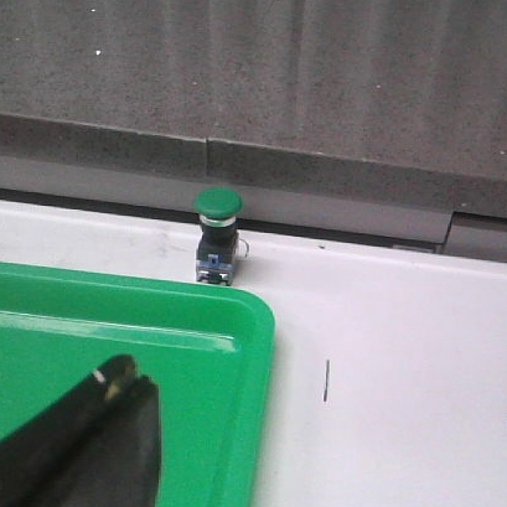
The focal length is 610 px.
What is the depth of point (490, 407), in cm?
44.2
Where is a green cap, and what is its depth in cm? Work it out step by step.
Location: (217, 203)
Opposite edges: (193, 203), (242, 203)
Size in the image = 242 − 193 = 49 px
Physical size ≈ 3.8 cm
Distance from the camera = focal length × physical size ÷ size in the image = 610 × 3.8 ÷ 49 = 47.3 cm
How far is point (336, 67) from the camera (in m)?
0.687
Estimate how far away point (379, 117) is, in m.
0.596
